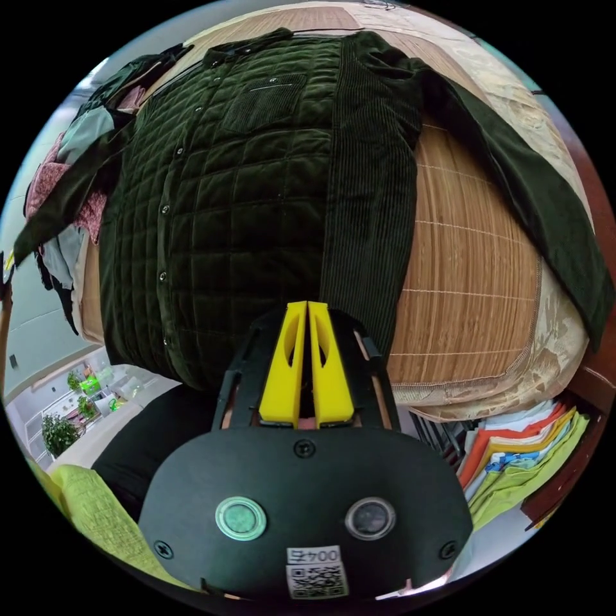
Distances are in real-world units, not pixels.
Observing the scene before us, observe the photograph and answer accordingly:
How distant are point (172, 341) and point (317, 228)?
0.247 m

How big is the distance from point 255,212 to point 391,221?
12.8 cm

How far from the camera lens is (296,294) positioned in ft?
0.566

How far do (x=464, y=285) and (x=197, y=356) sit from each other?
338mm

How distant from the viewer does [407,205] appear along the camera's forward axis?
0.405 ft

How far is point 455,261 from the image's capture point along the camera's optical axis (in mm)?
147

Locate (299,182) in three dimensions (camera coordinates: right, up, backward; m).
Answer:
(-0.010, 0.121, -0.142)

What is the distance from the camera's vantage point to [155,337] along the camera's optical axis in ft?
0.752

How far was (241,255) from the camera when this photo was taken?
0.172 metres

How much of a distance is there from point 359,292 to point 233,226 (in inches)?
5.66

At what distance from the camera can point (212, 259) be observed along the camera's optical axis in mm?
179

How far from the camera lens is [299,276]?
168mm

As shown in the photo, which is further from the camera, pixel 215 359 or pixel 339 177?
pixel 215 359

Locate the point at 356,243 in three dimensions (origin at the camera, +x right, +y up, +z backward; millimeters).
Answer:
(40, 59, -145)

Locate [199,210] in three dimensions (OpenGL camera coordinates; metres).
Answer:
(-0.131, 0.121, -0.169)

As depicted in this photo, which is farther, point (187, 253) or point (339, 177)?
point (187, 253)

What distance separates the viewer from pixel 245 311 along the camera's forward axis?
18.5cm

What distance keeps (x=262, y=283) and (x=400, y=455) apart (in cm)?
17.1

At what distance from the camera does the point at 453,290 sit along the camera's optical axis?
0.154 m

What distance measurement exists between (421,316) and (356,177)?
14.9 cm
